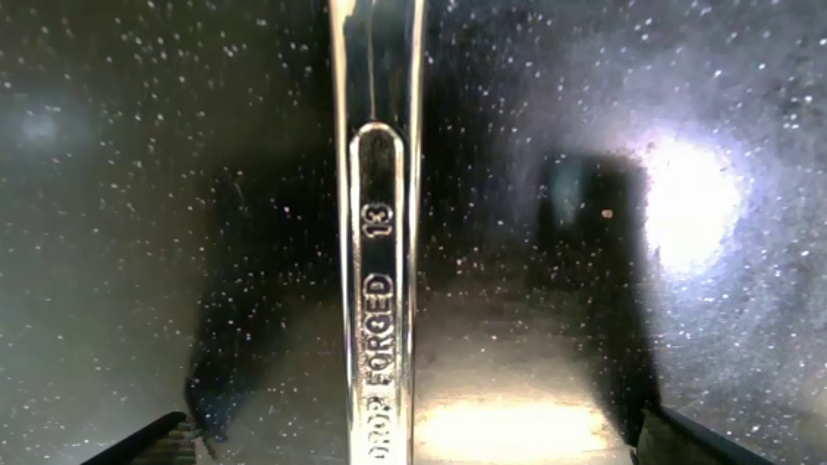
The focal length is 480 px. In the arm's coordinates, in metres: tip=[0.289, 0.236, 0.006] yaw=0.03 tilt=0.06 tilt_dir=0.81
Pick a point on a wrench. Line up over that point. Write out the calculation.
Wrench: at (381, 295)
Where the gripper would land: (406, 438)
Offset right in the picture: about -0.004 m
Offset up in the picture: about 0.034 m
Picture right, in the arm's axes = (cos(yaw), sin(yaw)) = (cos(0.03), sin(0.03)) = (1.000, 0.030)
Picture up, in the arm's axes = (-sin(yaw), cos(yaw)) = (-0.030, 1.000)
Move = offset right * picture right + offset up * picture up = -0.004 * (1.000, 0.030) + 0.034 * (-0.030, 1.000) = (-0.005, 0.034) m
Goal = tip + move = (0.289, 0.236) + (-0.005, 0.034) = (0.284, 0.270) m
Length of the move = sqrt((-0.005)^2 + 0.034^2) = 0.034 m
Lined up before the move (within 0.02 m)? 0.034 >= 0.02, so no
